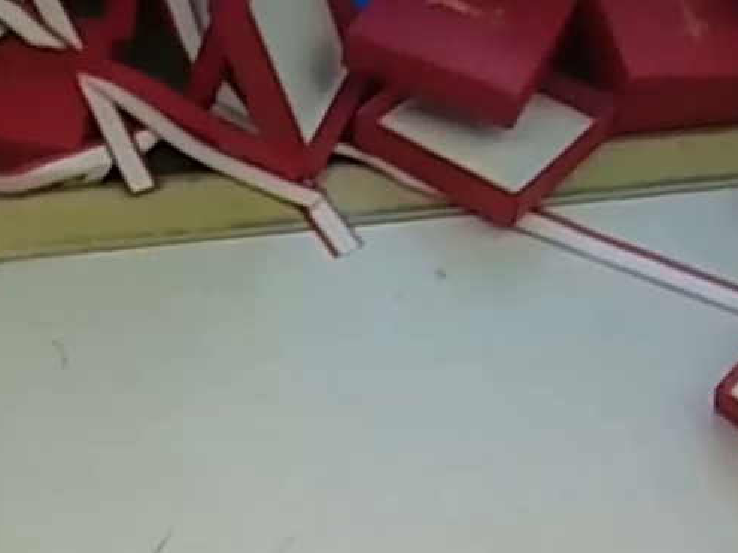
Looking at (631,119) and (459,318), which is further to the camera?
(631,119)

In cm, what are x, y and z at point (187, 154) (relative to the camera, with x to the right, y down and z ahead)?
(-8.7, -5.8, 52.6)

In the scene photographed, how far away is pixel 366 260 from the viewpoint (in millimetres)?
500

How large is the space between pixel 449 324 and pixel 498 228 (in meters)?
0.056

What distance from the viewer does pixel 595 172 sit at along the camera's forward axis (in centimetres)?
54.6

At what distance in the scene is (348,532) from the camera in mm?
424

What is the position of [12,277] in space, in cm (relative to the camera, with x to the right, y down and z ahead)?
(-15.6, 0.1, 48.0)

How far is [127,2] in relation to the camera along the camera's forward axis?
0.569 m

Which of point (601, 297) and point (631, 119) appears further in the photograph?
point (631, 119)

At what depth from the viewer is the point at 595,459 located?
43.6 cm

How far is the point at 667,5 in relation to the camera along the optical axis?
0.560 metres

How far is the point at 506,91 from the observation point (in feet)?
1.722

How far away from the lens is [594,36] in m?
0.553

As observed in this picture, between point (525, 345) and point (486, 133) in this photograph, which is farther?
point (486, 133)

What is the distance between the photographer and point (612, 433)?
44.1cm

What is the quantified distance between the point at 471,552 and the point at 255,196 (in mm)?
195

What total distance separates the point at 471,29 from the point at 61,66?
20.0 centimetres

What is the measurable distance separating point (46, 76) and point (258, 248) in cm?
13.7

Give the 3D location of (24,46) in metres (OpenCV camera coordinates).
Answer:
(-0.167, -0.111, 0.535)

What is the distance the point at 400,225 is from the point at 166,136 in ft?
0.399

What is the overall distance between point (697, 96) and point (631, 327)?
140 millimetres
